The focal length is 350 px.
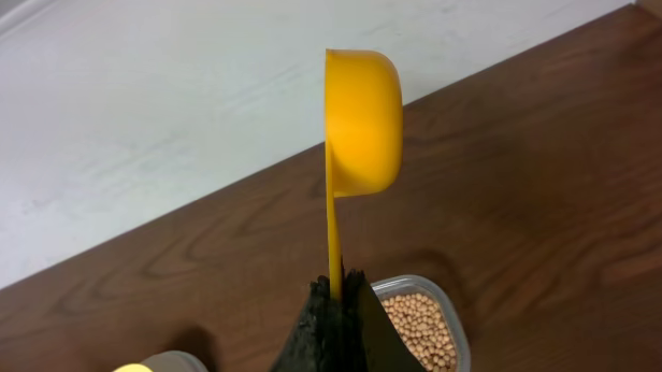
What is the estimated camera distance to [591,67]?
1.631ft

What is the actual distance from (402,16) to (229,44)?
23.1cm

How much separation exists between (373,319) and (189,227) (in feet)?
1.993

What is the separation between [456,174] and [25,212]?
694 mm

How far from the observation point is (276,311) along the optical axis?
0.476 metres

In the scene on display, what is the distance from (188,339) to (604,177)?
23.15 inches

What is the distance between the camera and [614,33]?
1.682ft

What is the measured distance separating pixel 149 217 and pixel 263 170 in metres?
0.241

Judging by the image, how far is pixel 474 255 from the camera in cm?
42.1

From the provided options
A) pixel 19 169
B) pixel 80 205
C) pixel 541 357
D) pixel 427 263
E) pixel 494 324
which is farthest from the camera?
pixel 80 205

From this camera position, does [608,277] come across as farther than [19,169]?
No

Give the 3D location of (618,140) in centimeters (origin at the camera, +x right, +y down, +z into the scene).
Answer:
(35.9, -5.7, 43.1)

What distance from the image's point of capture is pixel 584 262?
14.84 inches

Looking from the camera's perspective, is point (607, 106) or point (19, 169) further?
point (19, 169)

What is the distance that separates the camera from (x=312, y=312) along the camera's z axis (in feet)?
0.266

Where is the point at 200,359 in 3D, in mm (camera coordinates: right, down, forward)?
(-180, 240, 479)

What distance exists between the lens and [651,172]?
0.399 m

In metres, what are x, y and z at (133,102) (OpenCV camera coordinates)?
(-0.268, -0.113, 0.471)

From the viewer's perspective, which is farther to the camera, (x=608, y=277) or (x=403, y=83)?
(x=403, y=83)

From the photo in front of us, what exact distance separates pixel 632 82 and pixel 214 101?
0.573 m

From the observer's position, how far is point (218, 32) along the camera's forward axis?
42.7cm

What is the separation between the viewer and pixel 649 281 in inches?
13.71

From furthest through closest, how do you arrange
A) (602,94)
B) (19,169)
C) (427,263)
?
(19,169) > (602,94) > (427,263)
